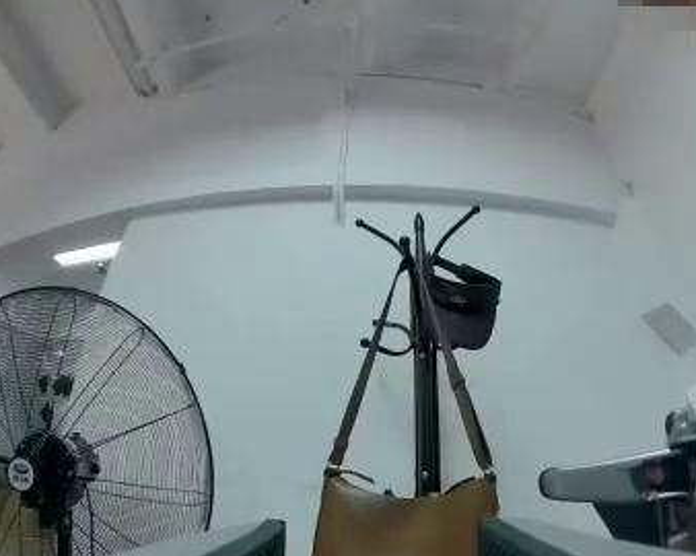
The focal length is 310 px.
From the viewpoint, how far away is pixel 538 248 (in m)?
1.172

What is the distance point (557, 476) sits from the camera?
0.551 ft

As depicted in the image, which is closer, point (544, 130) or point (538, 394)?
point (538, 394)

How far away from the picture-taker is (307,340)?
1000mm

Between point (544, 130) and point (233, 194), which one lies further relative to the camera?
point (544, 130)

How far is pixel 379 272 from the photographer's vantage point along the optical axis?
44.49 inches

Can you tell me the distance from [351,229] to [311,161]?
1.374 feet

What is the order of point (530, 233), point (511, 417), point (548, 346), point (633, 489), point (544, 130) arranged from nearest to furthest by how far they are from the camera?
point (633, 489) → point (511, 417) → point (548, 346) → point (530, 233) → point (544, 130)

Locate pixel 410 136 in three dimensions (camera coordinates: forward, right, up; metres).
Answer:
(1.516, 0.286, 0.694)

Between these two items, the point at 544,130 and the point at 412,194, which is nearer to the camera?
the point at 412,194

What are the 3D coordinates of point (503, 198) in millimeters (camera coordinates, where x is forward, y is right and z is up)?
(1280, 650, 369)

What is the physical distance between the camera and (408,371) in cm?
90.7

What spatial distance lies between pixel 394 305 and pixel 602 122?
1.816 metres

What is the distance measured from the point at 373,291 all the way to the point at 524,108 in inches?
62.06

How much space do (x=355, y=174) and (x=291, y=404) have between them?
0.974 metres

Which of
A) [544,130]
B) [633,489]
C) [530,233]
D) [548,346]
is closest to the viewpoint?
[633,489]

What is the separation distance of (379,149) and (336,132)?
251 millimetres

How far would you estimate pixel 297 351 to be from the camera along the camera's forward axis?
38.68 inches

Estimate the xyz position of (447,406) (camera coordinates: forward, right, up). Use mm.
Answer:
(829, 295, -372)

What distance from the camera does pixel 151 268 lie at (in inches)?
49.84

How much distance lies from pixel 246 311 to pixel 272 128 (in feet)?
3.452

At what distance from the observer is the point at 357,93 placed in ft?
5.880

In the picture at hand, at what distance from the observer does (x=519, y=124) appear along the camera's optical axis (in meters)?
1.596
